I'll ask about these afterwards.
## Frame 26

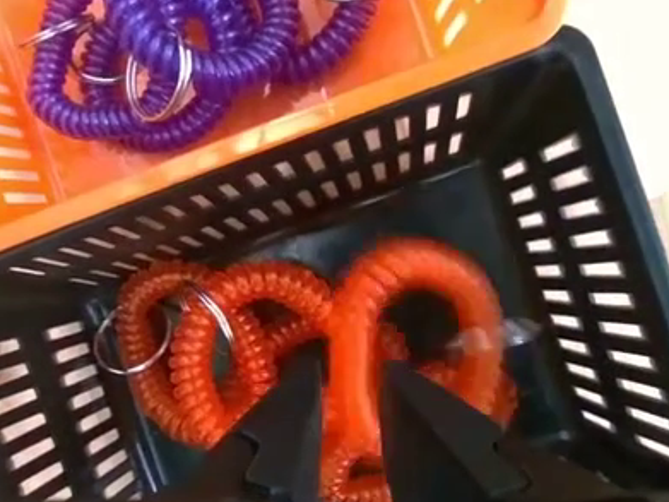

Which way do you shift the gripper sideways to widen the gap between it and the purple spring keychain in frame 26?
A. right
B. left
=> A
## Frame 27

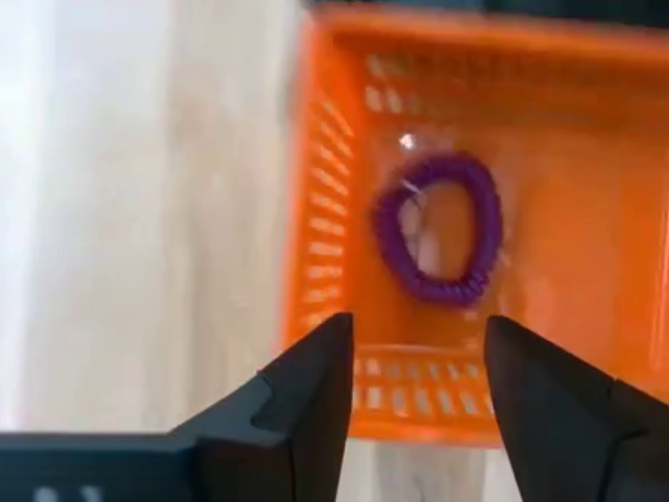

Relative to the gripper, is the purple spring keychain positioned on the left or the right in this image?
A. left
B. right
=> B
